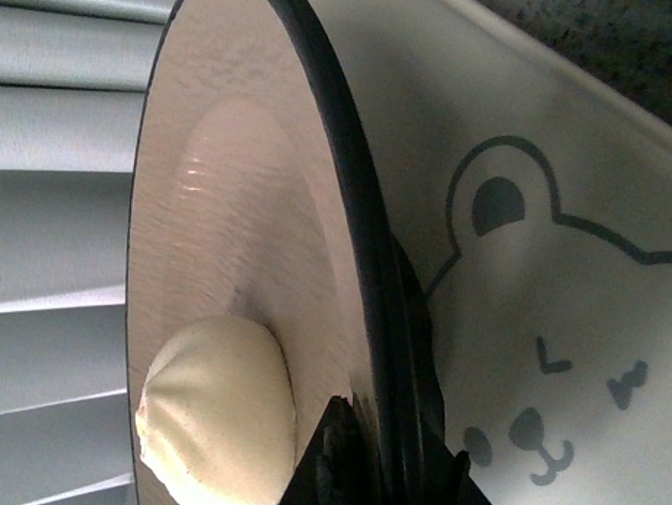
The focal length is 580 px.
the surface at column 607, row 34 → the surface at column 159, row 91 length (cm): 14
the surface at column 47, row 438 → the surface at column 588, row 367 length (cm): 54
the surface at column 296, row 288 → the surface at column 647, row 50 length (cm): 9
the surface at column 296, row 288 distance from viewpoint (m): 0.15
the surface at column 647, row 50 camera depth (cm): 11
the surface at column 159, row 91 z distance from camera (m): 0.20
